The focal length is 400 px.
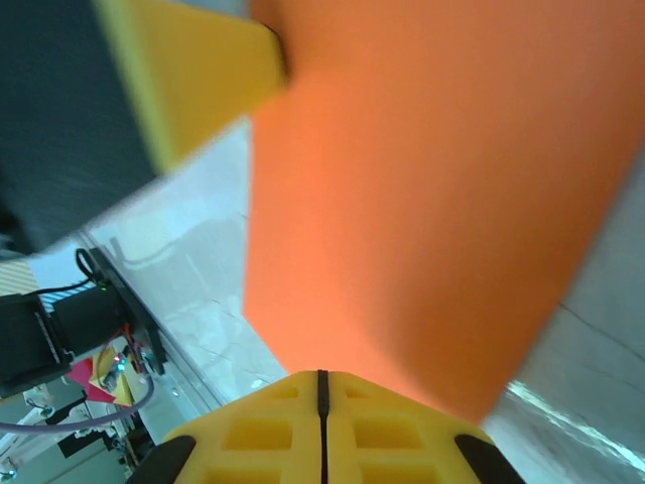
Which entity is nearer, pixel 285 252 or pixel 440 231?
pixel 440 231

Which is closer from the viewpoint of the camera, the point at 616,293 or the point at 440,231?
the point at 616,293

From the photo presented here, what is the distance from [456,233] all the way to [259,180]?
2.83 inches

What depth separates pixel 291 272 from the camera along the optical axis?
0.442 feet

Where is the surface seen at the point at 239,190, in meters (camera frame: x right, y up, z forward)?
(-0.028, 0.019, 0.143)

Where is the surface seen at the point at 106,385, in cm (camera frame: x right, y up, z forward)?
(-22.3, -15.0, 41.5)

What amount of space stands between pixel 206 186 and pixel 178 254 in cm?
7.9

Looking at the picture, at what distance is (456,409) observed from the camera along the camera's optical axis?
0.10 metres

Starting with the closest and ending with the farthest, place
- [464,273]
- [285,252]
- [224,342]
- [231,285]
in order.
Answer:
[464,273]
[285,252]
[231,285]
[224,342]

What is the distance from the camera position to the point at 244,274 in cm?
16.7

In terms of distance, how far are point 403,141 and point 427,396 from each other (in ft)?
0.22

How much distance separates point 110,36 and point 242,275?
0.363ft

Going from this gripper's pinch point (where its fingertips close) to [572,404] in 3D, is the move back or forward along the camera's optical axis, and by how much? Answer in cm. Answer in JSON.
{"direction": "back", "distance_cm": 2.1}

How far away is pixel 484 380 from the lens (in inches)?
3.40

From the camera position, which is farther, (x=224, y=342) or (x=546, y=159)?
(x=224, y=342)

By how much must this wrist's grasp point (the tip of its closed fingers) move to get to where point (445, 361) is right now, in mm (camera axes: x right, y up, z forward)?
(29, 7, 1)

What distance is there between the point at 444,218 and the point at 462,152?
0.045 feet

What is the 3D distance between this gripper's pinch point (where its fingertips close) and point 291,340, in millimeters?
63

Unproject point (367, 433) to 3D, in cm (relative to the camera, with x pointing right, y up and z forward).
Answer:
(0.9, -3.4, 7.0)

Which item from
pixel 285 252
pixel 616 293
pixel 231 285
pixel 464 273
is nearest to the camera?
pixel 616 293

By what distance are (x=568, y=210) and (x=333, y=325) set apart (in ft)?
0.26

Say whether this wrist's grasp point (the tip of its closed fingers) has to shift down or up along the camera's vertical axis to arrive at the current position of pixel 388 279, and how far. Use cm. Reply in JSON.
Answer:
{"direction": "up", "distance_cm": 2.6}

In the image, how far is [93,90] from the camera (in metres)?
0.07

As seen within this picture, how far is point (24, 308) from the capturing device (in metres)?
0.37

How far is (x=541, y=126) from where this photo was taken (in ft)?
0.20

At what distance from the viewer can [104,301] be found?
1.342 feet

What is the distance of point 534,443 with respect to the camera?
82 mm
